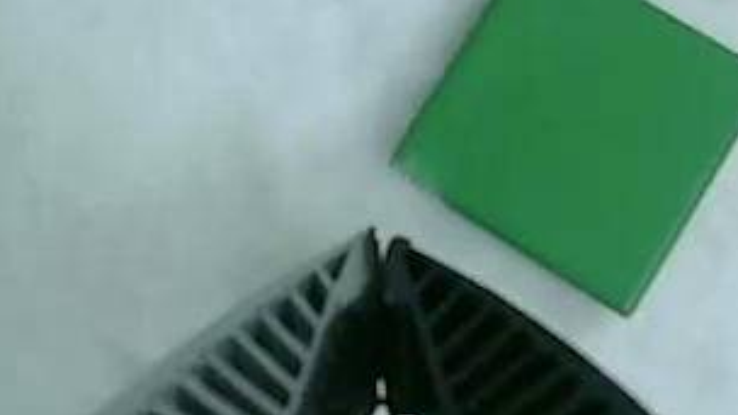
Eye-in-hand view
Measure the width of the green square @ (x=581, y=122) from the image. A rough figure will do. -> Roughly 3 cm.
